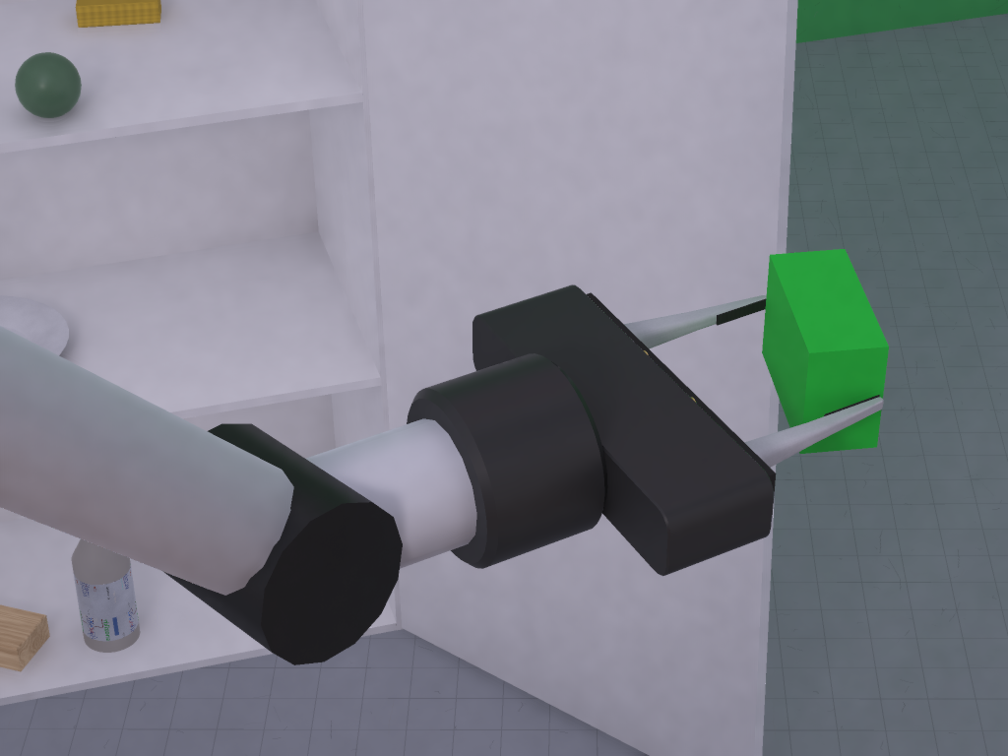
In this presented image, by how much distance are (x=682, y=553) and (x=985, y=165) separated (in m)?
2.470

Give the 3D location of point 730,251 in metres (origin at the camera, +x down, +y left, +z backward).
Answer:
(-0.101, -0.181, -1.853)

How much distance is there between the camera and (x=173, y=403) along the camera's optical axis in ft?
7.163

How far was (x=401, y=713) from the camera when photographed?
7.452 ft

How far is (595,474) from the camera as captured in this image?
2.768 ft

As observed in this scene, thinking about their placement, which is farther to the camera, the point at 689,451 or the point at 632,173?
the point at 632,173

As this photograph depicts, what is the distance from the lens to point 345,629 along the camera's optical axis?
32.36 inches

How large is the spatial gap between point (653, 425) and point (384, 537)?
11.2 centimetres

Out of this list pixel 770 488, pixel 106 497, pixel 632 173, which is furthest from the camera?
pixel 632 173

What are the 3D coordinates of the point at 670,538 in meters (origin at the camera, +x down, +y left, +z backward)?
(0.057, -0.059, -0.820)

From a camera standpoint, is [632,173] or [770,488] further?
[632,173]

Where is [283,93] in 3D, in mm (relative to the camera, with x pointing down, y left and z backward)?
(-252, 195, -2053)

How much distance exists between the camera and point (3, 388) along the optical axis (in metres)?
0.647

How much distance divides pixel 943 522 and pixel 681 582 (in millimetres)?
547

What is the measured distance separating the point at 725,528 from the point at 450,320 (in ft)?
4.239

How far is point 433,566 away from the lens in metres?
2.296

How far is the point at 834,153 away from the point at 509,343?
2405 millimetres

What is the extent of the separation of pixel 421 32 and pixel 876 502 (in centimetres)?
86.2

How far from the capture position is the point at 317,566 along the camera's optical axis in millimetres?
798

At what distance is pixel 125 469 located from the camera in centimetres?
70.2

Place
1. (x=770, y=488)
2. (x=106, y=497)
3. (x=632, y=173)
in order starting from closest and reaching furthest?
(x=106, y=497)
(x=770, y=488)
(x=632, y=173)

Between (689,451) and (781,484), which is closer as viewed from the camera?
(689,451)

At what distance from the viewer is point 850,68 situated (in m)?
3.468
